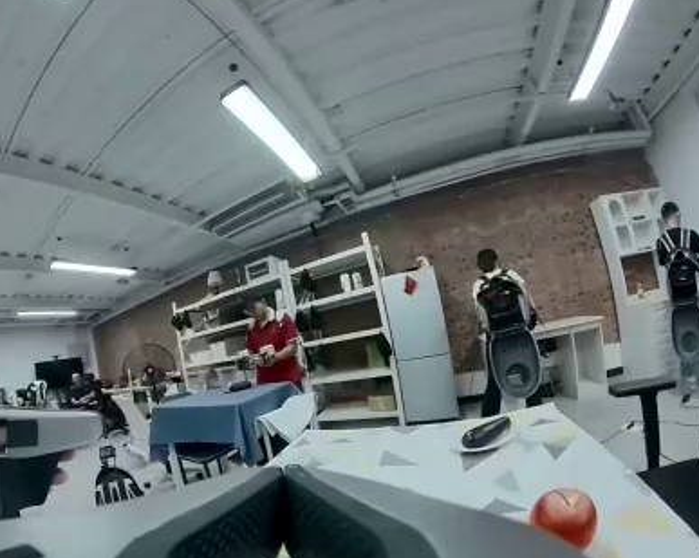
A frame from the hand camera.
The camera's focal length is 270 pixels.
**Question:** Is it the case that the surface at (73,315) is closer to the camera than the surface at (94,396)? Write 1 for yes and 0 for no.
**Answer:** 0

**Question:** What's the z-distance of the surface at (208,412) from the camera?
**Answer:** 1.19 m

**Question:** The surface at (302,450) is how far from the camera?
**Answer:** 0.62 m

**Question:** Find the depth of the surface at (345,291).
**Answer:** 2.87 m

**Question:** Does the surface at (349,419) lie beyond 7 m of the camera? Write 1 for yes and 0 for no.
**Answer:** 0

**Question:** What's the z-distance of the surface at (237,284) from the camera?
**Answer:** 3.66 m

**Question:** How much is the distance from the surface at (237,284) to the surface at (73,315)?
**Answer:** 4.08 m

